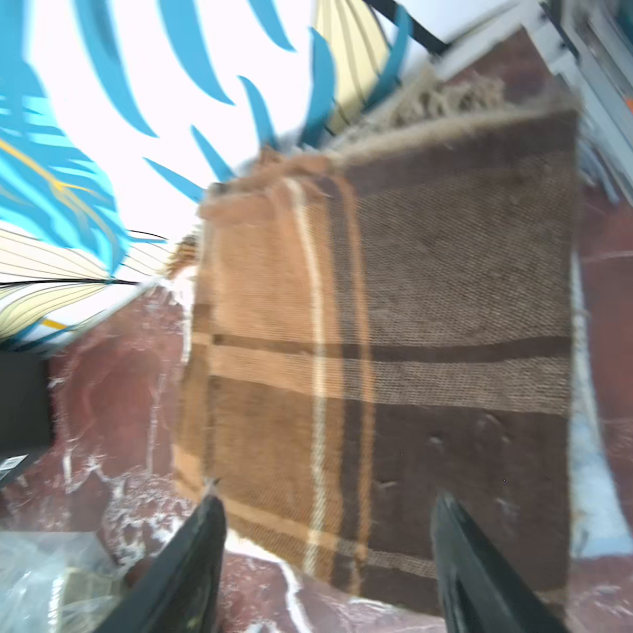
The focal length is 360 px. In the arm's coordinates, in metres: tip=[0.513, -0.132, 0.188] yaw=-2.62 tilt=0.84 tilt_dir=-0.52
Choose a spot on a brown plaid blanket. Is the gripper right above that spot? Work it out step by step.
Brown plaid blanket: at (378, 374)
Going straight down, the gripper lands at: (427, 461)
Error right in the picture ≈ -0.024 m
Error up in the picture ≈ 0.041 m
Picture right, in the arm's axes = (cos(yaw), sin(yaw)) = (cos(-2.62), sin(-2.62)) = (-0.867, -0.498)
Picture up, in the arm's axes = (-sin(yaw), cos(yaw)) = (0.498, -0.867)
Move = error right × picture right + error up × picture up = -0.024 × (-0.867, -0.498) + 0.041 × (0.498, -0.867) = (0.041, -0.024) m
New position = tip + move = (0.513, -0.132) + (0.041, -0.024) = (0.554, -0.156) m
Length of the move = √(0.041² + (-0.024)²) = 0.048 m
Lined up (within 0.02 m)? 0.048 ≥ 0.02, so no
